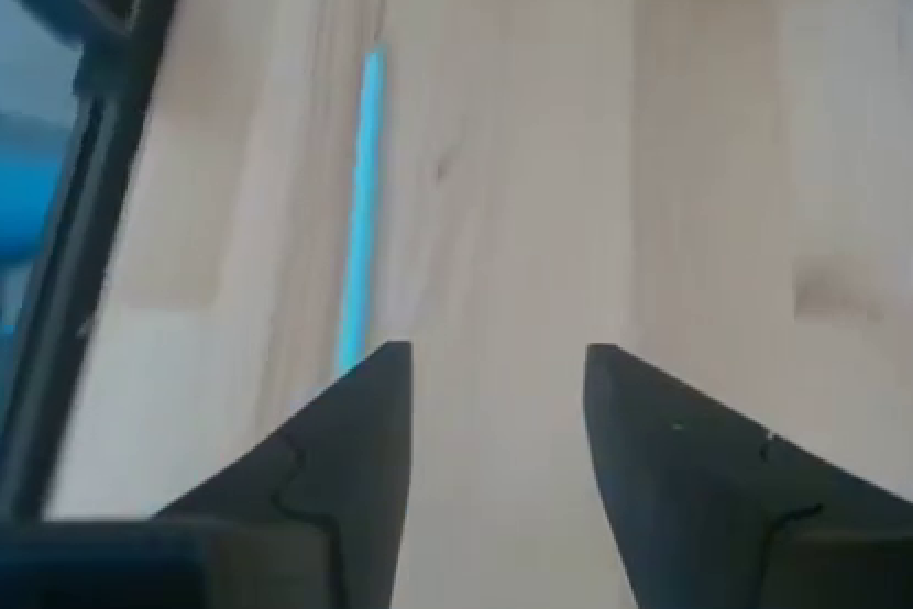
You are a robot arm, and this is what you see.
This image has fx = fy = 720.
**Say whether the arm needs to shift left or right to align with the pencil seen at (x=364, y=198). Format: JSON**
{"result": "left"}

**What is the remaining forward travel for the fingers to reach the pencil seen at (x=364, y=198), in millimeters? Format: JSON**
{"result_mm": 159}

